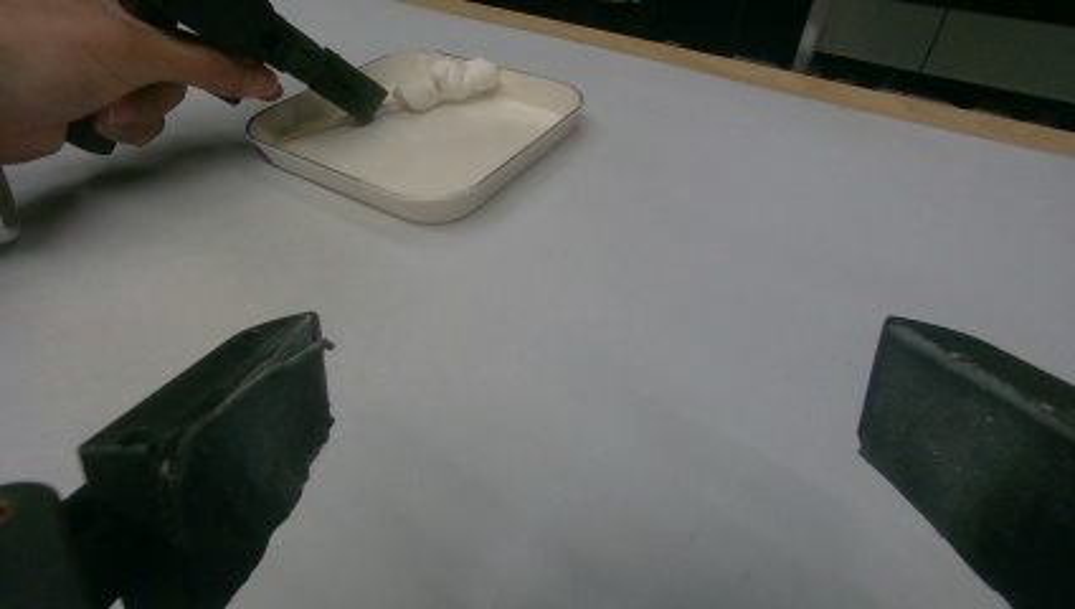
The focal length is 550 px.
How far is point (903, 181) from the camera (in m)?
0.293
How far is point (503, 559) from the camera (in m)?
0.151
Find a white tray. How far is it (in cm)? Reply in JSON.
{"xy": [424, 163], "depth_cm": 30.0}
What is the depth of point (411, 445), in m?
0.176
